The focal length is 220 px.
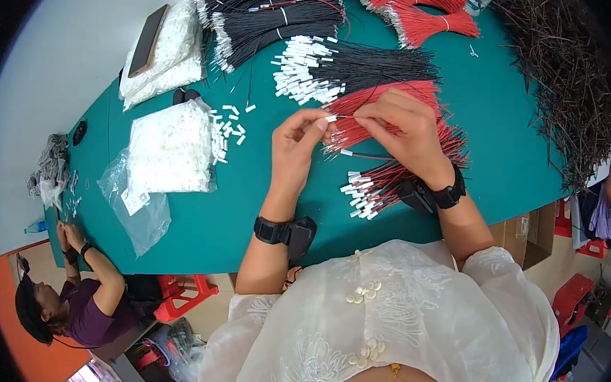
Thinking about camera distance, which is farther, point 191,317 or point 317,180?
point 191,317

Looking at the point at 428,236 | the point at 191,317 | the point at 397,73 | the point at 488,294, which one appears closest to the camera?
the point at 488,294

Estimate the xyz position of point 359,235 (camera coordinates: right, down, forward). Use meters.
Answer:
(0.091, 0.075, 0.361)

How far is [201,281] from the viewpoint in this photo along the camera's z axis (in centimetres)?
111.9

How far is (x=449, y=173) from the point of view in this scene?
239mm

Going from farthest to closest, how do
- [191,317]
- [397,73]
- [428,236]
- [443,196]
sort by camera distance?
1. [191,317]
2. [428,236]
3. [397,73]
4. [443,196]

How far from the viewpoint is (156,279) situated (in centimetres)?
76.9

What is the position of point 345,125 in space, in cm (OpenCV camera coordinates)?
(6.3, -10.5, 33.8)

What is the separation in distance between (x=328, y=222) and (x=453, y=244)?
0.216m

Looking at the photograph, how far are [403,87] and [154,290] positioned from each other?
1.130 m

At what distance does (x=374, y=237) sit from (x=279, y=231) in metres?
0.164

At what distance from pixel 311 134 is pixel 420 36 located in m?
0.313

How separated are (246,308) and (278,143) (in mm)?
243

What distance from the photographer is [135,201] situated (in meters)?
0.404

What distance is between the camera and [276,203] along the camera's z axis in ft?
0.987

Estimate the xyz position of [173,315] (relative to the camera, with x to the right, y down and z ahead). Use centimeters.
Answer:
(-69.5, 63.0, 85.5)

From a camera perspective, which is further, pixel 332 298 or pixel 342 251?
pixel 342 251

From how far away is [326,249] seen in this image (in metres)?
0.370

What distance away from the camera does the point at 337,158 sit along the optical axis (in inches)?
13.94

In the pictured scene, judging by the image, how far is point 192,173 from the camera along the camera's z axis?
1.179 ft

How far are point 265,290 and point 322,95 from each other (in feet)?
1.094

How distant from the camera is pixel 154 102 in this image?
39.0 cm
